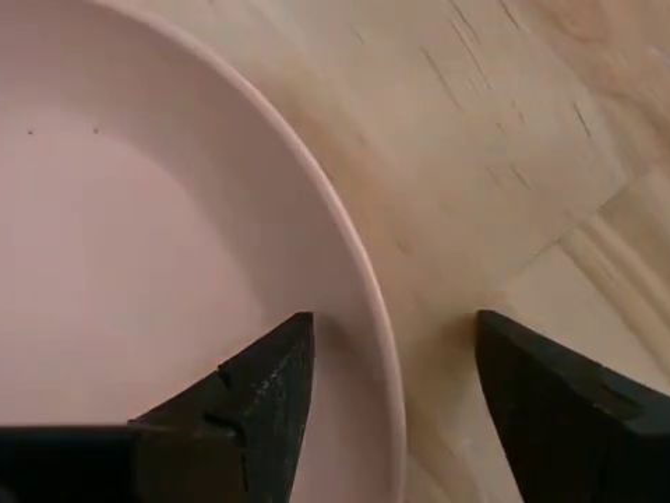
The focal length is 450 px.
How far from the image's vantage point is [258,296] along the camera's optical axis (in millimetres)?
119

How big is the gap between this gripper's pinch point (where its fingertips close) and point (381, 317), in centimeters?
0.7

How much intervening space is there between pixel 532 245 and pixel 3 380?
0.471 ft

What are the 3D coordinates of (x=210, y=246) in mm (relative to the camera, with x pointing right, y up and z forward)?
(-33, 1, 121)

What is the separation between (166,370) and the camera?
0.12 m

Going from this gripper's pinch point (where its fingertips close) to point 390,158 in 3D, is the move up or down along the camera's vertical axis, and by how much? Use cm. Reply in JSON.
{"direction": "up", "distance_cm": 4.2}

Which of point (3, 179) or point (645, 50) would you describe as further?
point (3, 179)

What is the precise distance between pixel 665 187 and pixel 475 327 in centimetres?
5.3

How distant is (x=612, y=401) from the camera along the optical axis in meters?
0.06

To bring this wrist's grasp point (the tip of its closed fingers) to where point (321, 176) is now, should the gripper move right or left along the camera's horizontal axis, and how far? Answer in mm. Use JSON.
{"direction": "left", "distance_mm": 19}

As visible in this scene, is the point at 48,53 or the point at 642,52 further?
the point at 48,53

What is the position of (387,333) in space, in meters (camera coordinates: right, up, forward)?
(0.012, -0.019, 0.105)

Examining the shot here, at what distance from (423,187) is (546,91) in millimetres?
35

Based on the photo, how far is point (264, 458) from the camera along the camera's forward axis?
0.07 metres

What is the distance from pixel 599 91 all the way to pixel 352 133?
0.188ft

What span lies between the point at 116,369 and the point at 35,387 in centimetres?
2.3

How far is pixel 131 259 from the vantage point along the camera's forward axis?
0.12 metres

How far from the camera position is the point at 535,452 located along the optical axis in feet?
0.26

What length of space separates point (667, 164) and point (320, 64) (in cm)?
8.4

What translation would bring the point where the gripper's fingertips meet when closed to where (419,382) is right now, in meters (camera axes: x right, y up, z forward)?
(0.005, -0.014, 0.007)

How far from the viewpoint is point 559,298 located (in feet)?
0.34

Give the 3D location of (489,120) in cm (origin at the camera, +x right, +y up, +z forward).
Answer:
(3.7, 3.1, 10.5)

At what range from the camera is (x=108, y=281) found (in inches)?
4.93

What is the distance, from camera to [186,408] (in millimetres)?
62
